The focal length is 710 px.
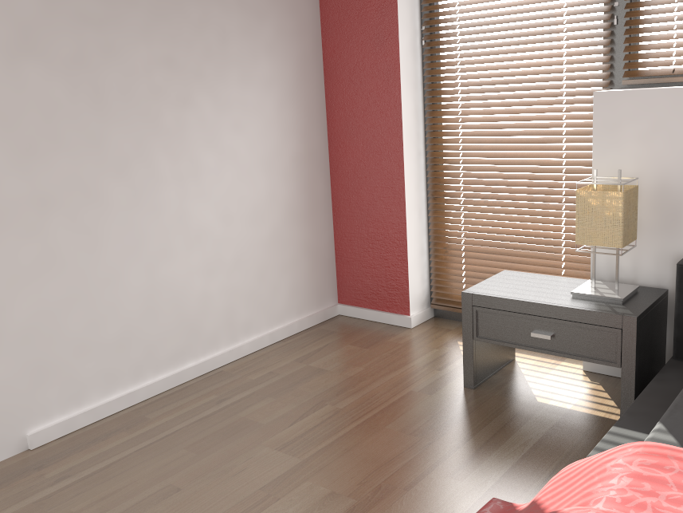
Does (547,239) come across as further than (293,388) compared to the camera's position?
Yes

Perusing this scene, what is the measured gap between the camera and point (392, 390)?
120 inches

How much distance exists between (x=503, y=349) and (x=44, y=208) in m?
2.02

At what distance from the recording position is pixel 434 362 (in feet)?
10.9

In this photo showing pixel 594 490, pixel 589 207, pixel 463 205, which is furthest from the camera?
pixel 463 205

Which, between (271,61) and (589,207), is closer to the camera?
(589,207)

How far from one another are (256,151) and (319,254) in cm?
75

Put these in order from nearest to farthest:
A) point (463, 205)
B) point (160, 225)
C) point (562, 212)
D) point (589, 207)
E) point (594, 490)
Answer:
point (594, 490), point (589, 207), point (160, 225), point (562, 212), point (463, 205)

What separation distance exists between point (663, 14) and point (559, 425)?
1748mm

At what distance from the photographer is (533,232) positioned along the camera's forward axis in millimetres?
3471

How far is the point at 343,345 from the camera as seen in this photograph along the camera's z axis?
11.9 feet

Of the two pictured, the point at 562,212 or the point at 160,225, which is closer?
the point at 160,225

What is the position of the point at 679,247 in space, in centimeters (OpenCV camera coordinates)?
(133, -3, 279)

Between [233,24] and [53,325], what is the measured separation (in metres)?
1.59

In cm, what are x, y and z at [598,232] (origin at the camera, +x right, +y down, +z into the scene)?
(97, -9, 267)

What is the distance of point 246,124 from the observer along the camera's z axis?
11.2 feet

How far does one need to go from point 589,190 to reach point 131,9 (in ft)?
6.52

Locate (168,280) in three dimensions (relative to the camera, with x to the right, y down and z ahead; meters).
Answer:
(-0.77, 0.11, 3.15)

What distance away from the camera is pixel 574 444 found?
251 cm

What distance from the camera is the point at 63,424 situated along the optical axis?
2.79 metres

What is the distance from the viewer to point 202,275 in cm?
330

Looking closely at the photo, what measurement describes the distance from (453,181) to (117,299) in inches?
70.0

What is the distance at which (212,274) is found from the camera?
3349 millimetres
